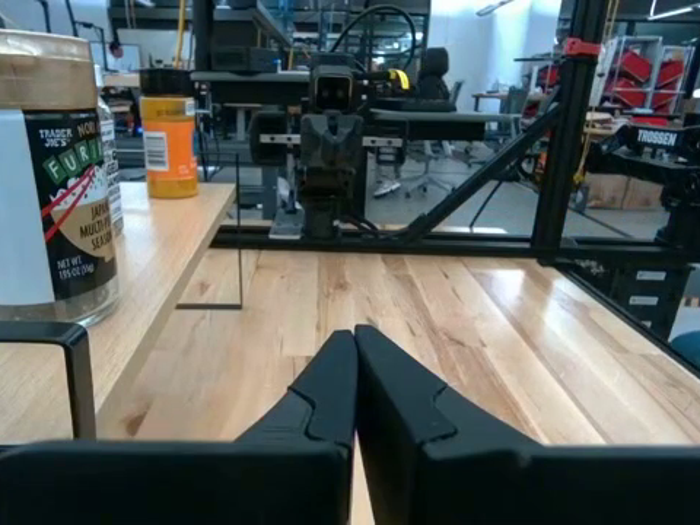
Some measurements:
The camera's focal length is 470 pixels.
Find the depth of the point at x=145, y=261. Give it in mm. Format: JSON Answer: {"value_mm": 256}
need distance the point at x=487, y=242 to the point at x=145, y=261
Give it in mm. Format: JSON Answer: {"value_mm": 651}
How far away from the viewer does the point at x=582, y=359 sit, in mm? Format: JSON Answer: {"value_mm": 474}
